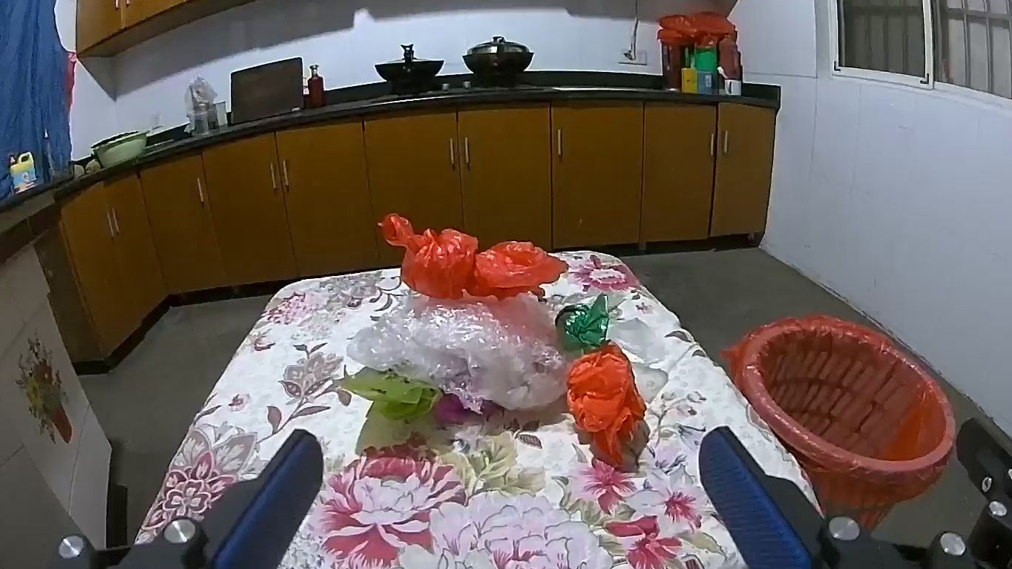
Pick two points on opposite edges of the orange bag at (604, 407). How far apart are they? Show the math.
Real span ≈ 5.5 cm
Edge pixels: (576, 422), (637, 391)
Apparent span = √((637 − 576)² + (422 − 391)²) = 68 px
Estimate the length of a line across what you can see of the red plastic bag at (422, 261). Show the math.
Real span ≈ 5.9 cm
Edge pixels: (415, 290), (431, 230)
Apparent span = √((431 − 415)² + (290 − 230)²) = 62 px
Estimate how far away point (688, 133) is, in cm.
186.1
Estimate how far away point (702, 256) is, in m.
2.101
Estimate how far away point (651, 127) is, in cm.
182.8
